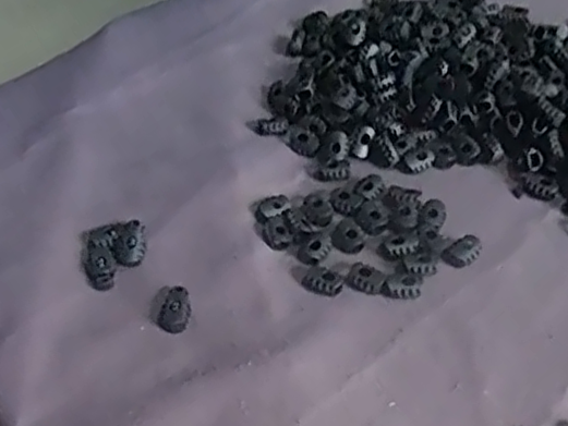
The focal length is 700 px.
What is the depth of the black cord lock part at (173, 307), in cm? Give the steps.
Edges: (174, 286), (174, 334)
Real size: about 2.7 cm
Size in the image = 334 - 286 = 48 px
Depth = focal length * real size / size in the image = 700 * 2.7 / 48 = 39.4 cm
